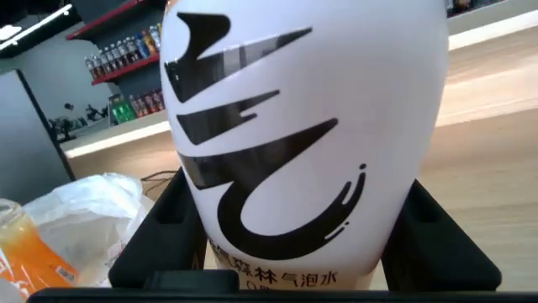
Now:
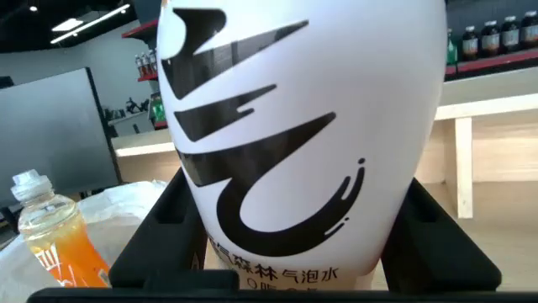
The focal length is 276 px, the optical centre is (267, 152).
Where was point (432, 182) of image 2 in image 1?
hidden
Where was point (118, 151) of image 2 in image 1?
[68, 152]
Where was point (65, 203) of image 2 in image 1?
[8, 205]
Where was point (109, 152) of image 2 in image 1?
[59, 155]
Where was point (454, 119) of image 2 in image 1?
hidden
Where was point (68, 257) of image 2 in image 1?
[19, 259]
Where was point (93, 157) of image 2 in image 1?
[42, 163]
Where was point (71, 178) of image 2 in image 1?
[22, 188]
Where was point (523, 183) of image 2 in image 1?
[443, 129]
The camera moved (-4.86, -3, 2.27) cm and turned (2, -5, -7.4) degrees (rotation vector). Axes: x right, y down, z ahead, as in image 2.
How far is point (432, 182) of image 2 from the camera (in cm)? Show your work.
In image 1: hidden, so can't triangulate
Depth: about 49.9 cm
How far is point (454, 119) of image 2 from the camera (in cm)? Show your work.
In image 1: hidden, so can't triangulate
Depth: about 36.3 cm
